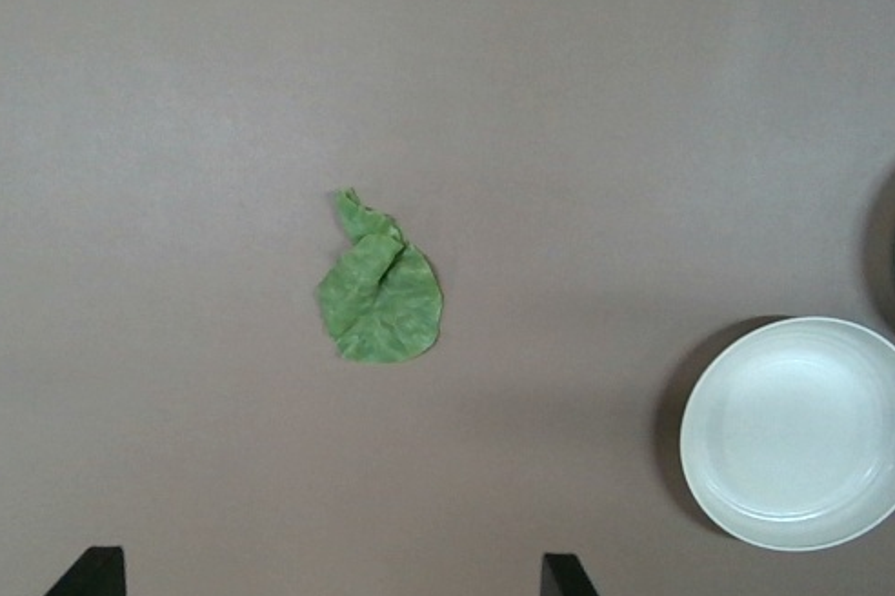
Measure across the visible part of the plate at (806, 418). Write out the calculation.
True size ≈ 19.7 cm
Opposite edges: (804, 318), (804, 549)
Apparent size = 549 − 318 = 231 px
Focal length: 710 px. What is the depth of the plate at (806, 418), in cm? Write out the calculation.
Depth = focal length × true size ÷ apparent size = 710 × 19.7 ÷ 231 = 60.5 cm
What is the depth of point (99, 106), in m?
0.58
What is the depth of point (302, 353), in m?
0.61
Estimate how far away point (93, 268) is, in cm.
60.5
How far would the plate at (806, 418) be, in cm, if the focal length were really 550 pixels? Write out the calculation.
Depth = focal length × true size ÷ apparent size = 550 × 19.7 ÷ 231 = 46.9 cm
